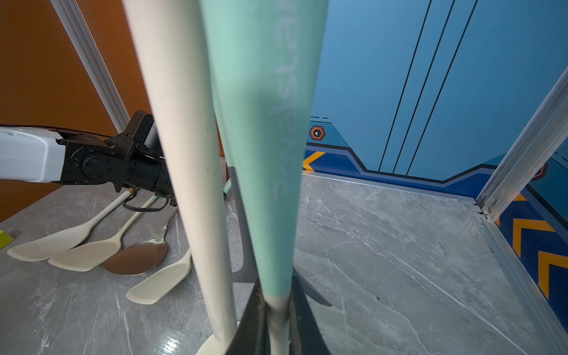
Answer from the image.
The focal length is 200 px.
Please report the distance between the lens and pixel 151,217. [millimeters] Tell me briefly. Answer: In this image, the depth of pixel 151,217 is roughly 495 millimeters.
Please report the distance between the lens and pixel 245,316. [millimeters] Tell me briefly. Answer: In this image, the depth of pixel 245,316 is roughly 70 millimeters.
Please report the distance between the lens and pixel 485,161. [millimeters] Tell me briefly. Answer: In this image, the depth of pixel 485,161 is roughly 489 millimeters.
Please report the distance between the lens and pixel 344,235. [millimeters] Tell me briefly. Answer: In this image, the depth of pixel 344,235 is roughly 438 millimeters.
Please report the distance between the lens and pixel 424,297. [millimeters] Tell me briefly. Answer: In this image, the depth of pixel 424,297 is roughly 338 millimeters.
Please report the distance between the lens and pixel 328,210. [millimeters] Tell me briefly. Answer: In this image, the depth of pixel 328,210 is roughly 496 millimeters.
